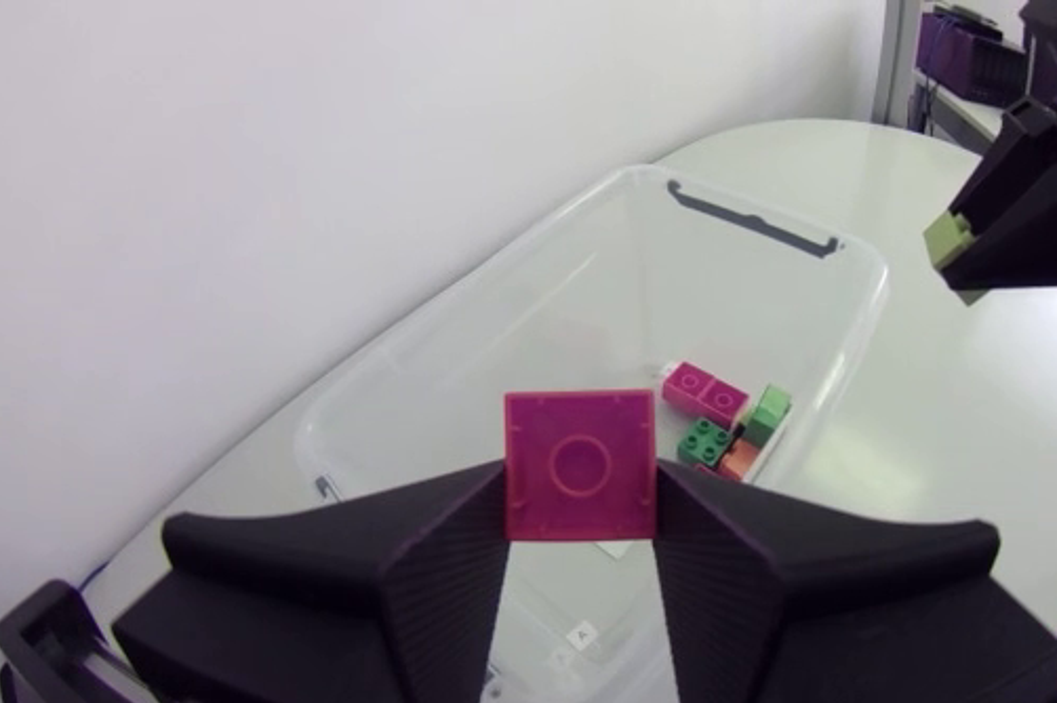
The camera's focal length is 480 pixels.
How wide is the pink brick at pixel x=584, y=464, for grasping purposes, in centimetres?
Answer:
3.3 centimetres
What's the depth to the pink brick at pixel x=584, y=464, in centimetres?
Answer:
10.3 centimetres
